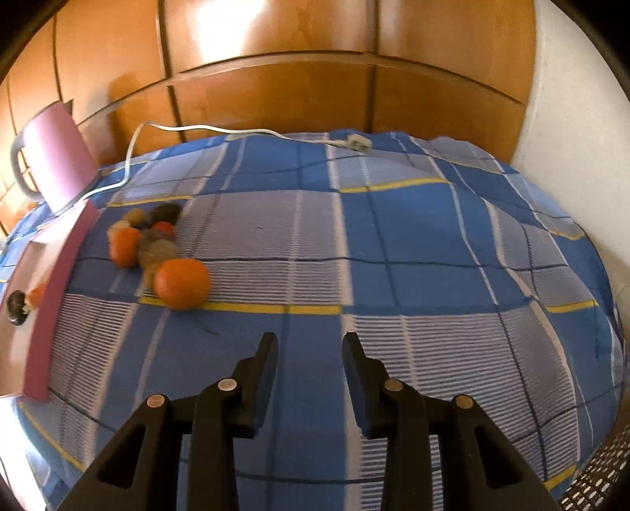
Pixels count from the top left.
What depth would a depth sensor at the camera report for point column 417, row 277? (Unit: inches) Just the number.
7.0

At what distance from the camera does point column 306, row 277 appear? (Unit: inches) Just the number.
7.1

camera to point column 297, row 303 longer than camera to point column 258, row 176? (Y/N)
N

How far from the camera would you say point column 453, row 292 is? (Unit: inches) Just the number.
6.6

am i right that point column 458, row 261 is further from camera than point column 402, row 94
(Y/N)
N

